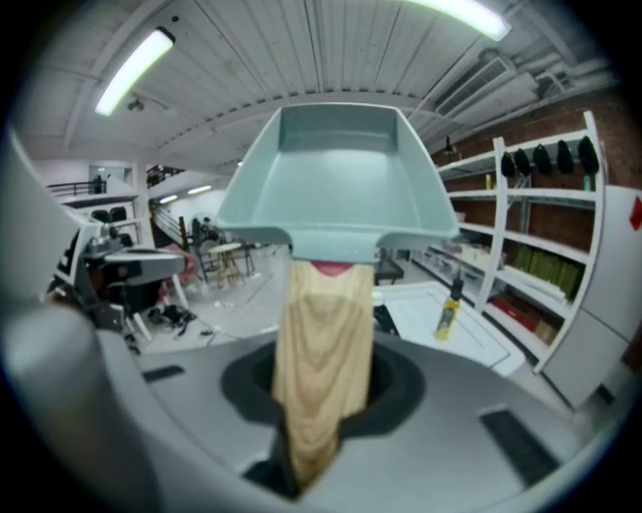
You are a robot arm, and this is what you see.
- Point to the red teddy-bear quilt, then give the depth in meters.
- The camera can't see the red teddy-bear quilt from here.
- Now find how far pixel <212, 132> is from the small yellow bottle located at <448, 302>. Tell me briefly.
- About 3.40 m apart.
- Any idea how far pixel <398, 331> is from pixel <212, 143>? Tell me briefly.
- ~4.06 m
